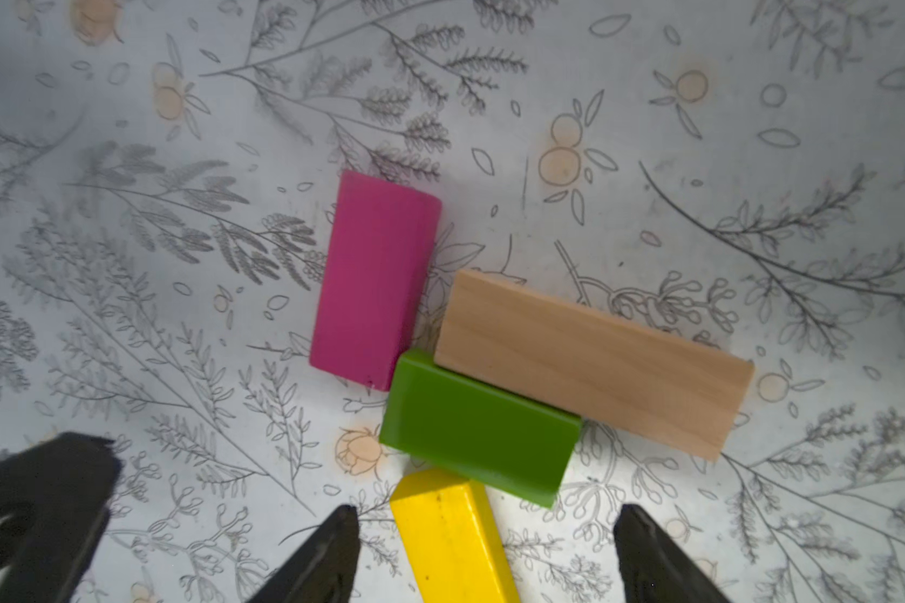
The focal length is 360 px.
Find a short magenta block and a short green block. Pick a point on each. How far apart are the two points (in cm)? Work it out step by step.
Short magenta block: pixel (375, 282), depth ≈ 11.3 cm
Short green block: pixel (478, 429), depth ≈ 11.6 cm
Gap across the image ≈ 5.4 cm
Depth gap = 11.6 - 11.3 = 0.3 cm
Straight-line distance = √(gap across the image² + depth gap²) = √(5.4² + 0.3²) = 5.4 cm
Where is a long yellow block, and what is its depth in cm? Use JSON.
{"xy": [459, 554], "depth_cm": 12.3}
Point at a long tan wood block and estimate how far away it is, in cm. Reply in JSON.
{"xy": [592, 363], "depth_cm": 10.8}
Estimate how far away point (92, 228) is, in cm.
13.7
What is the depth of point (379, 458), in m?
0.14
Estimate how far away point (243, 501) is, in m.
0.15
